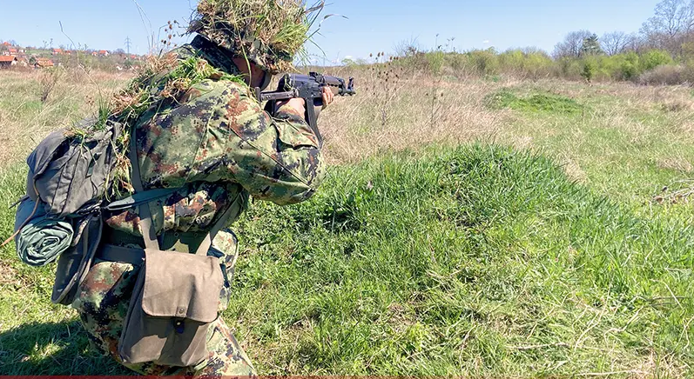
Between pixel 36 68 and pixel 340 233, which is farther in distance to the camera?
pixel 36 68

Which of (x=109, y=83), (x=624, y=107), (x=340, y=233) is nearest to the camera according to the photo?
(x=340, y=233)

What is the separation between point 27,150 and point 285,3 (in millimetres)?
5550

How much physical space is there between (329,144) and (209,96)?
15.7 ft

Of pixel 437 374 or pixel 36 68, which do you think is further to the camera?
pixel 36 68

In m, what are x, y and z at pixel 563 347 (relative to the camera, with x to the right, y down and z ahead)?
(1.14, 0.83, 2.57)

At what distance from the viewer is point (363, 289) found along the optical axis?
3.14m

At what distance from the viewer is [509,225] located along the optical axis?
358 centimetres

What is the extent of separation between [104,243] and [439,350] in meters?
1.79

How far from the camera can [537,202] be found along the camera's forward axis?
388 centimetres

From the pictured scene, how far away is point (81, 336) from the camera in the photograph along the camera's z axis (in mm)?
3079

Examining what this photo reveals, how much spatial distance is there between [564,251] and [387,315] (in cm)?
131

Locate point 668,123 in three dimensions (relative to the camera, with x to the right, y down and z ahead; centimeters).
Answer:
(698, -145, 1072)

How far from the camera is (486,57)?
28.3 m

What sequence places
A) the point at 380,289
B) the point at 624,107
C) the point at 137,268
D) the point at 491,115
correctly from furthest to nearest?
the point at 624,107 > the point at 491,115 > the point at 380,289 > the point at 137,268

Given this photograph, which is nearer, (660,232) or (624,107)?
(660,232)

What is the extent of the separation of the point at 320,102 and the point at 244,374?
5.23ft

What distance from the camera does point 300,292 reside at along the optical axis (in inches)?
132

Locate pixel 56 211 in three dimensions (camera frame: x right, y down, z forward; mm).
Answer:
(-1122, 86, 1811)

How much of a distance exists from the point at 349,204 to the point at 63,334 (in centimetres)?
229

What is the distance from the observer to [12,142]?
654 cm

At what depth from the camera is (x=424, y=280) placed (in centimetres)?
317

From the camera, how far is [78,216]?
1881 mm
